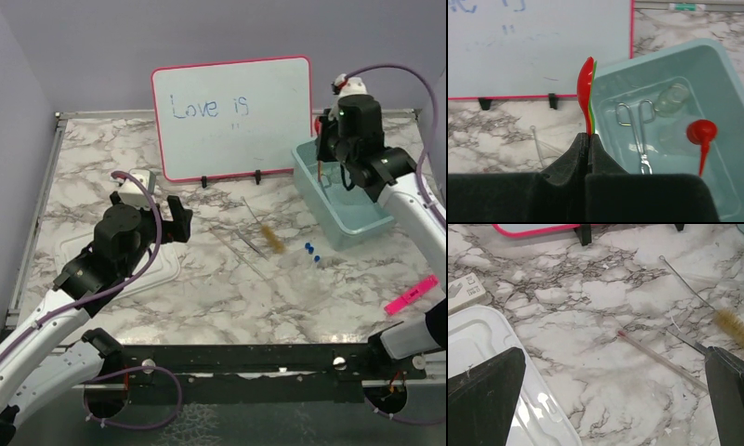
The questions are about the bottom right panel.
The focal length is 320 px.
Query: Ranking the spot at (547, 442) and the spot at (734, 403) by distance from the camera, which comes out farther?
Result: The spot at (547, 442)
Query: Camera-to-thin rod @ (659, 358) range? A rough figure will do.
Result: 0.39 m
Query: How distant is the spot at (701, 271) from the thin rod @ (659, 358)? A rough figure will do.
Result: 0.15 m
Query: please estimate depth for the spot at (469, 307)
A rough figure will do.
Result: 0.37 m
Query: If I'm looking through this camera, how far away is the spot at (516, 318)? A rough figure will do.
Result: 0.39 m
Query: Can you tell how far the spot at (563, 230) is from the camera? A rough figure will do.
Result: 0.44 m
Query: Is the spot at (701, 271) less than 0.8 m out from the lens? Return a boolean.
Result: True
Query: If I drew a straight line from the spot at (547, 442) to the spot at (734, 253), how long would it be? A rough figure will do.
Result: 0.38 m
